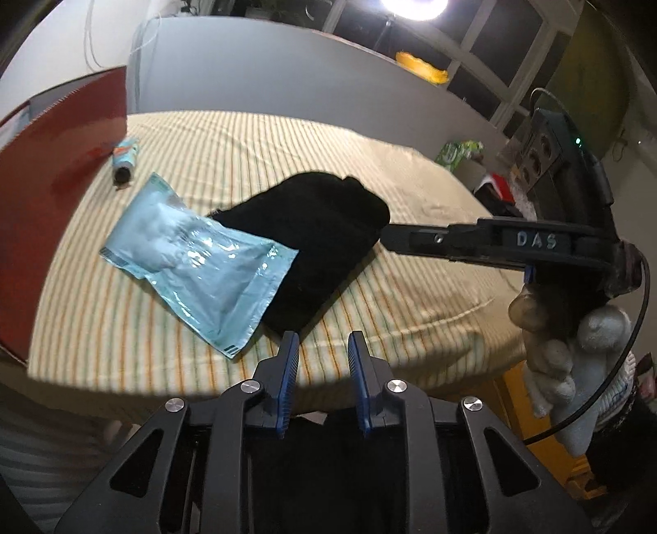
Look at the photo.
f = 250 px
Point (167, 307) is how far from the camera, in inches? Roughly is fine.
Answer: Its depth is about 5 inches.
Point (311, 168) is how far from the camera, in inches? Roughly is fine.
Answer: Its depth is about 11 inches.
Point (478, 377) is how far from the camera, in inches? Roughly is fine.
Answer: Its depth is about 8 inches.
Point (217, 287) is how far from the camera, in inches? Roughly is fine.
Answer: Its depth is about 5 inches.
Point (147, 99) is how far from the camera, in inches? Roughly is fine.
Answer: Its depth is about 18 inches.
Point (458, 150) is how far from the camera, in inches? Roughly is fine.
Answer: Its depth is about 31 inches.
